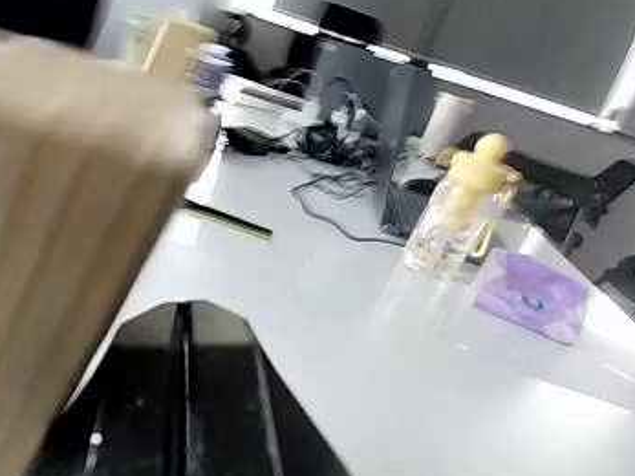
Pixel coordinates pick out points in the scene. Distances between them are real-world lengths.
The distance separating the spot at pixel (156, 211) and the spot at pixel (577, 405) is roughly 63.1 centimetres.
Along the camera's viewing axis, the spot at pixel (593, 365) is 72.7 centimetres out.
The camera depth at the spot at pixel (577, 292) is 75.9 centimetres.
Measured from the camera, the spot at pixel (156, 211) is 6.2 centimetres away.
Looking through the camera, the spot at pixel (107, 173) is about 5.9 centimetres away.
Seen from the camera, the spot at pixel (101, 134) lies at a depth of 5.9 centimetres.
